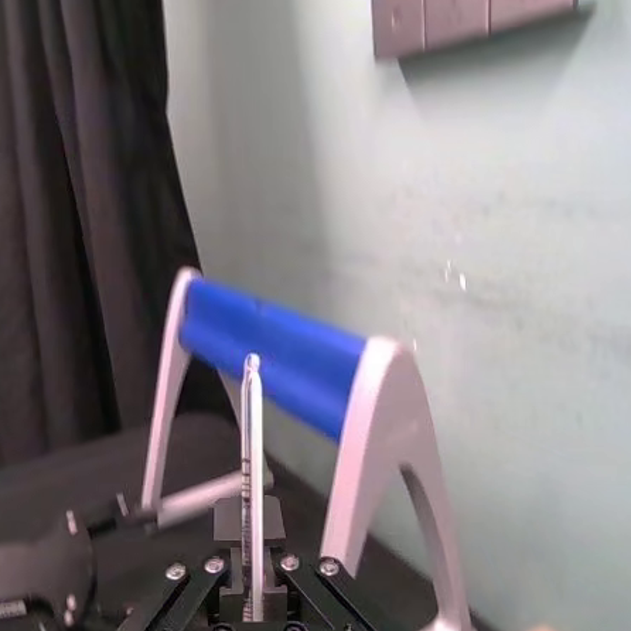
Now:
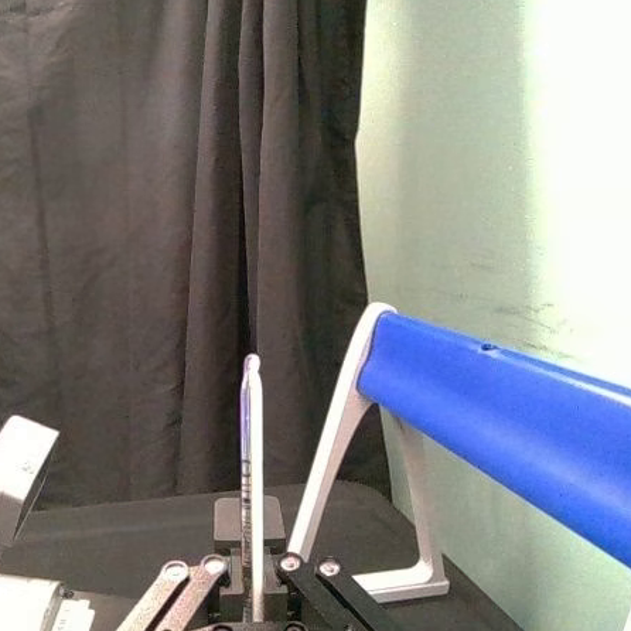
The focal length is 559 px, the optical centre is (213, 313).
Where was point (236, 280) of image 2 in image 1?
[74, 247]
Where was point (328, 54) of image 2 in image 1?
[129, 23]
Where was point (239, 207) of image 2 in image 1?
[66, 177]
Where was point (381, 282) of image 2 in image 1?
[209, 228]
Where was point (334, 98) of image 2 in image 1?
[140, 66]
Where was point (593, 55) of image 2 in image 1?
[346, 30]
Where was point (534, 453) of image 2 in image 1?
[290, 379]
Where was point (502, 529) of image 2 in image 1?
hidden
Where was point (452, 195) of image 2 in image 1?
[257, 148]
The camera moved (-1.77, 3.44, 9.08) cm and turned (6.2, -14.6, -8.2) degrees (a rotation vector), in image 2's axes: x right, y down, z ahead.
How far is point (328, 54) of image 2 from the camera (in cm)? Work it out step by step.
In image 1: (129, 23)
Lens distortion: small
With the camera's turn undone = (129, 23) rotated by (-6.2, 14.6, 8.2) degrees = (309, 97)
Parallax in y = 97 − 54 = 43 px
Pixels from centre = 97 − 313 = -216 px
Depth = (focal length × move down − pixels from centre × move ahead) ÷ parallax = (559 × 3.44 − (-216) × 9.08) ÷ 43 = (1922.96 − (-1961.28)) ÷ 43 = 3884.24 ÷ 43 = 90.3 cm
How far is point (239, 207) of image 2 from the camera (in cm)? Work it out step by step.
In image 1: (66, 177)
Lens distortion: small
With the camera's turn undone = (66, 177) rotated by (-6.2, 14.6, 8.2) degrees = (228, 234)
Parallax in y = 234 − 207 = 27 px
Pixels from centre = 234 − 313 = -79 px
Depth = (focal length × move down − pixels from centre × move ahead) ÷ parallax = (559 × 3.44 − (-79) × 9.08) ÷ 27 = (1922.96 − (-717.32)) ÷ 27 = 2640.28 ÷ 27 = 97.8 cm
